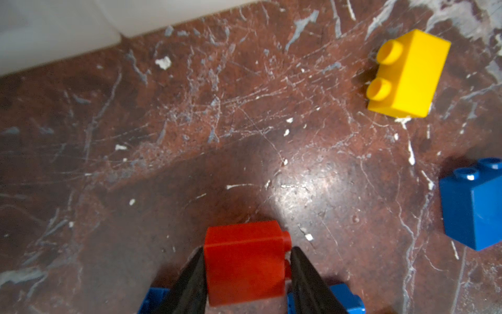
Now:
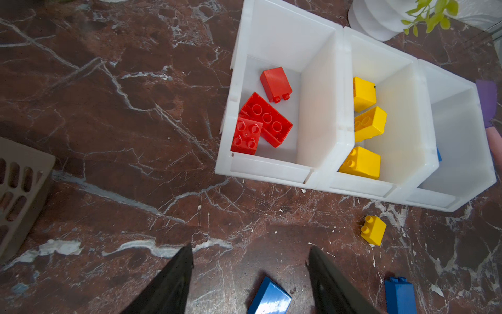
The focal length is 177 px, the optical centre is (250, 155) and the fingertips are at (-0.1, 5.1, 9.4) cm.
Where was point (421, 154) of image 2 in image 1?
out of view
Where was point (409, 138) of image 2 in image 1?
out of view
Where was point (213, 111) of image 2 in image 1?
out of view
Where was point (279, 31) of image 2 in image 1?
out of view
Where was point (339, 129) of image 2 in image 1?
out of view
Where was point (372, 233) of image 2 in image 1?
[400, 90]
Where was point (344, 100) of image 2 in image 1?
out of view
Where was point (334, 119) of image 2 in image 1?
out of view
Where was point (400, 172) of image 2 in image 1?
out of view
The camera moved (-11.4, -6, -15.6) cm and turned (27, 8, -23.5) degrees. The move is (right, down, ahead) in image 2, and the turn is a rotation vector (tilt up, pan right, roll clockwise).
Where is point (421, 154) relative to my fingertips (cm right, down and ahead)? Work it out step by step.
Same point in image 1: out of view, so can't triangulate
Estimated depth ≈ 20.9 cm
Right of the camera ≈ 20.4 cm
Down from the camera ≈ -0.1 cm
Offset = (right, down, depth) - fingertips = (20.4, -0.1, 20.9) - (-0.1, 5.1, 9.4) = (20.5, -5.2, 11.5) cm
Would closing now pinch that exact spot? no
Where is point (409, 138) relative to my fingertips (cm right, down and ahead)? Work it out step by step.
Same point in image 1: out of view, so can't triangulate
Estimated depth ≈ 22.4 cm
Right of the camera ≈ 20.3 cm
Down from the camera ≈ -2.0 cm
Offset = (right, down, depth) - fingertips = (20.3, -2.0, 22.4) - (-0.1, 5.1, 9.4) = (20.4, -7.1, 13.0) cm
Would closing now pinch that exact spot? no
